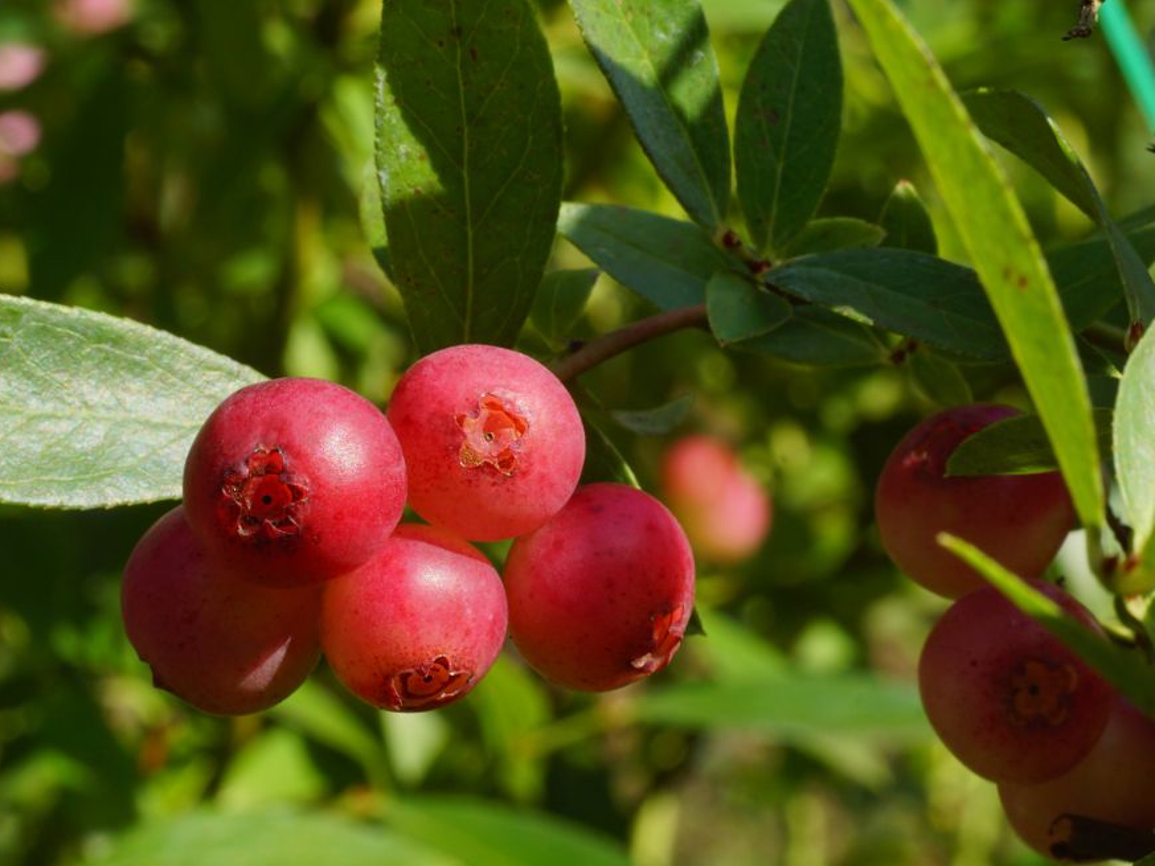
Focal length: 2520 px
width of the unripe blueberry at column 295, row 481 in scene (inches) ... 0.5
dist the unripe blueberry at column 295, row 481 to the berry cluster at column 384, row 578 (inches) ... 0.5
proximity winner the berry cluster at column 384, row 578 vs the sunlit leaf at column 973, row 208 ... sunlit leaf
